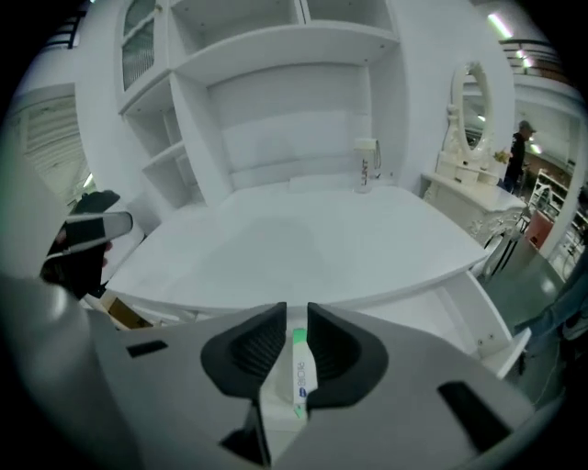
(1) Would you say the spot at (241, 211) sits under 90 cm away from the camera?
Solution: yes
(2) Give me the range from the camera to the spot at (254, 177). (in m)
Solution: about 0.632 m
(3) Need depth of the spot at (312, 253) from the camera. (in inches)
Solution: about 9.1 in
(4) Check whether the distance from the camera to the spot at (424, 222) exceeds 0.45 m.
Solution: no
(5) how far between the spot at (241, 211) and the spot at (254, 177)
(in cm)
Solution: about 29.9 cm
